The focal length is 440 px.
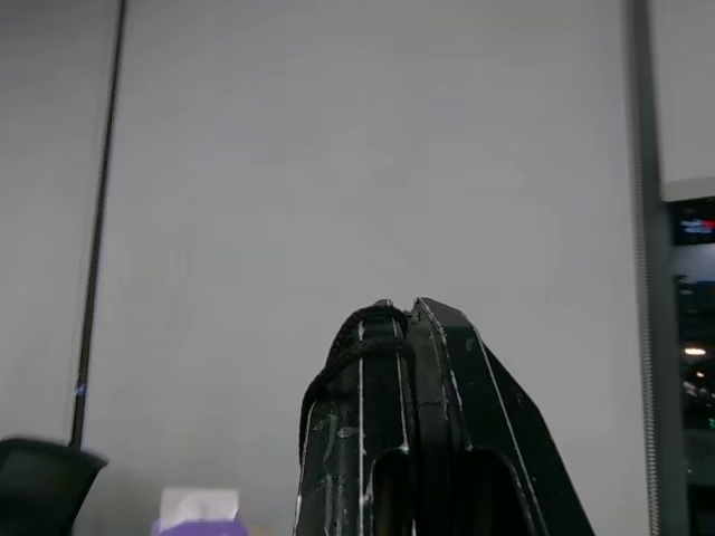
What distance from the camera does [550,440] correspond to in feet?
0.202

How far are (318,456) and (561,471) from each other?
3.3 centimetres

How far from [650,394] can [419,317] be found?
0.781 meters

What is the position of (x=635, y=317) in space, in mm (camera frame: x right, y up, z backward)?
(470, -80, -717)

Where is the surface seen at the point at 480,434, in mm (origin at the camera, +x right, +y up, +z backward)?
(17, -22, -59)

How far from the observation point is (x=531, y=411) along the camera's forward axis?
64mm

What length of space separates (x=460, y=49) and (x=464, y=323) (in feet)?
2.909

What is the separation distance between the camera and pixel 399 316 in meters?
0.085

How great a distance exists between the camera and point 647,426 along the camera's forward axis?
2.233 ft

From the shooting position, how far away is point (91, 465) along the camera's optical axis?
834 millimetres

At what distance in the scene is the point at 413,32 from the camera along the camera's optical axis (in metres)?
0.848

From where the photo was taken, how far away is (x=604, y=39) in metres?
0.788

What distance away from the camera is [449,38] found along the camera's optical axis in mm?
835

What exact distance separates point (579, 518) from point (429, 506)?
0.76 inches

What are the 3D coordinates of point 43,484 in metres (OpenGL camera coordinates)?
(-0.603, -0.418, -0.835)

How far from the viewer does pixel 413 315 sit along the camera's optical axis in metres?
0.087
